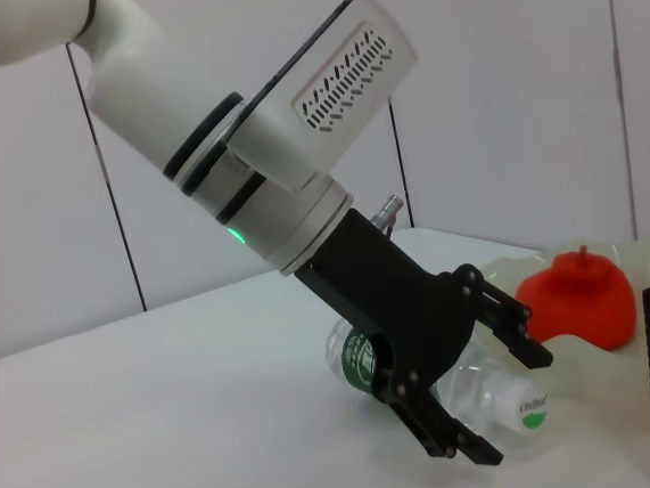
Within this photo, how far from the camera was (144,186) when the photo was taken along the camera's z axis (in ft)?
2.878

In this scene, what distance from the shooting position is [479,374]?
419 mm

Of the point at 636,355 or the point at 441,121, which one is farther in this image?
the point at 441,121

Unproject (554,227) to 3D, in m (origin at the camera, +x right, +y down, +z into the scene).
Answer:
(0.252, -0.018, 0.762)

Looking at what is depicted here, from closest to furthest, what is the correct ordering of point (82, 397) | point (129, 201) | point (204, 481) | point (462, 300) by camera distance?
point (462, 300)
point (204, 481)
point (82, 397)
point (129, 201)

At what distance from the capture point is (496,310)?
395 mm

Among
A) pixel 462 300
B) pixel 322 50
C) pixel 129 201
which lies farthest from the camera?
pixel 129 201

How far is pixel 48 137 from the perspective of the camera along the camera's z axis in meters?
0.827

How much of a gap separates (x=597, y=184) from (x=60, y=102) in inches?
23.95

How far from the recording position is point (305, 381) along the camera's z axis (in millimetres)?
587

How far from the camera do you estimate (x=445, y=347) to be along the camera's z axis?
1.169 ft

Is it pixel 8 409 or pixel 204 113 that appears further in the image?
pixel 8 409

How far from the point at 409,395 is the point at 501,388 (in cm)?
8.4

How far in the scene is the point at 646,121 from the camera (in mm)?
618

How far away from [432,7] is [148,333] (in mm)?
515

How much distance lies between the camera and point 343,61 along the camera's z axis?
1.003ft

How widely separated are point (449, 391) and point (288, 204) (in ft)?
0.552

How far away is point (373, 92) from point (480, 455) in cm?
19.7

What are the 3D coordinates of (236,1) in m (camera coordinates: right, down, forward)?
(-0.112, -0.306, 0.878)

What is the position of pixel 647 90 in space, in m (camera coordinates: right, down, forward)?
(0.280, -0.133, 0.607)

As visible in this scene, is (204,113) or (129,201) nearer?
(204,113)

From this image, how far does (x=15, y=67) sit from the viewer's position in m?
0.800

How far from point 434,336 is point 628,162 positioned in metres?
0.390
